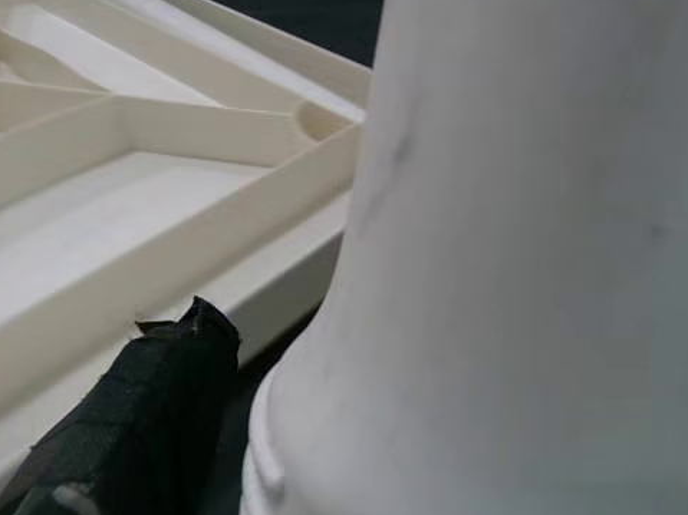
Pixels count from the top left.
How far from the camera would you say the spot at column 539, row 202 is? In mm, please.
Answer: The depth is 51 mm.
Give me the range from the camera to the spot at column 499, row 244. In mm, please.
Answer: About 53 mm from the camera.
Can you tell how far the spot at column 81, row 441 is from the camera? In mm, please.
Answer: Around 63 mm.
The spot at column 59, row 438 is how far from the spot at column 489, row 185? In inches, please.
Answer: Roughly 2.1 in.
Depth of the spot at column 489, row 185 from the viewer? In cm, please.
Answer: Approximately 5.3 cm.
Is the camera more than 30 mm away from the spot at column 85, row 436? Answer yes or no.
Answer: Yes.
